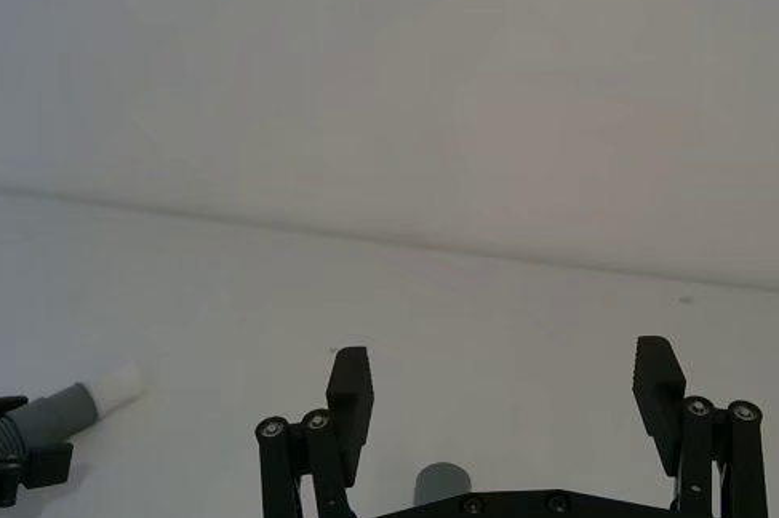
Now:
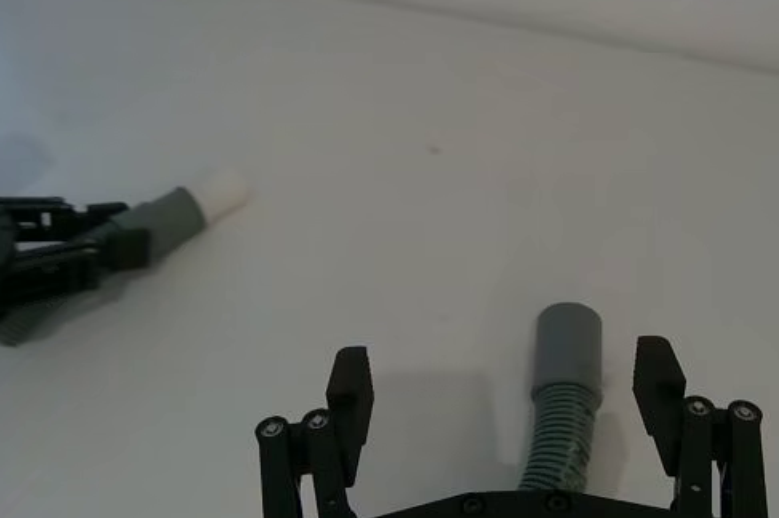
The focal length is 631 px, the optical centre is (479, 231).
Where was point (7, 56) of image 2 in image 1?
out of view
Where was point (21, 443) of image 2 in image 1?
out of view
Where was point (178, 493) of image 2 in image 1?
out of view
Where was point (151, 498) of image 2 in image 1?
out of view
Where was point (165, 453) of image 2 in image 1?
out of view
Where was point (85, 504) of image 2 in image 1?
out of view
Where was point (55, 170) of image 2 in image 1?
out of view
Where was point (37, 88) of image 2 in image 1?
out of view
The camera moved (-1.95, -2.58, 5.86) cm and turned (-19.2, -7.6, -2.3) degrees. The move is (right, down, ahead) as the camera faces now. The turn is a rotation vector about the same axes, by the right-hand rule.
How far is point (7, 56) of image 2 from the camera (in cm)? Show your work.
Match in image 1: out of view, so can't triangulate
Depth ≈ 45.5 cm
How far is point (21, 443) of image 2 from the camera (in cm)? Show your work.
Match in image 1: out of view, so can't triangulate
Depth ≈ 24.7 cm
